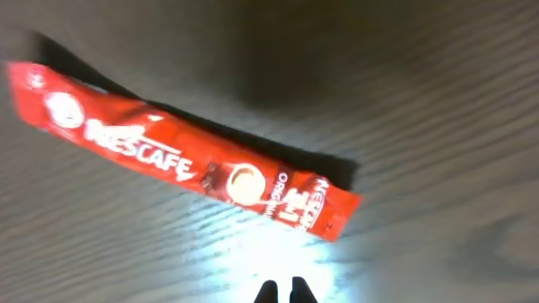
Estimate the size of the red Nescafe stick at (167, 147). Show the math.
Physical size: about 16.7 cm
Edges: (9, 82), (346, 222)
Apparent size = sqrt((346 - 9)^2 + (222 - 82)^2) = 365 px
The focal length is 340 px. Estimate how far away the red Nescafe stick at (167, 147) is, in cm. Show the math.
Distance = focal length * physical size / apparent size = 340 * 16.7 / 365 = 15.6 cm
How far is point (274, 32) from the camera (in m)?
0.142
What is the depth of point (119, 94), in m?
0.150
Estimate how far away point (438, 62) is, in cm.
14.5
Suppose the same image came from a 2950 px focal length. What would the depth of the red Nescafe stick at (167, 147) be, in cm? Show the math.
Distance = focal length * physical size / apparent size = 2950 * 16.7 / 365 = 135.0 cm
